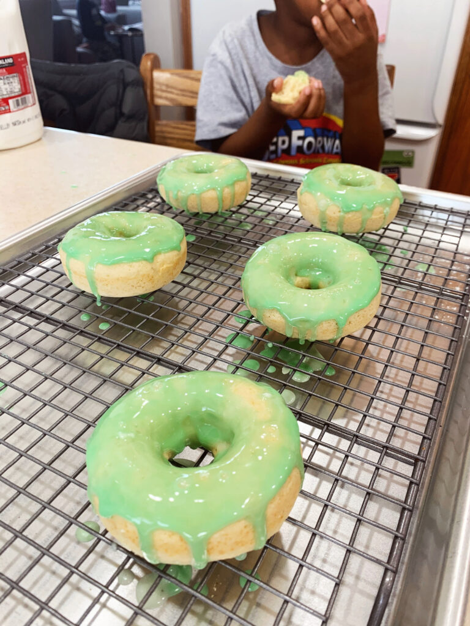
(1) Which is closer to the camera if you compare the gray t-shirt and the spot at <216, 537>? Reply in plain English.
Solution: It's the spot at <216, 537>.
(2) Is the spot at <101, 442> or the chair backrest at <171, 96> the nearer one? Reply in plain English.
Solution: The spot at <101, 442> is closer.
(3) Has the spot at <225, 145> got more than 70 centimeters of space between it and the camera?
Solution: Yes
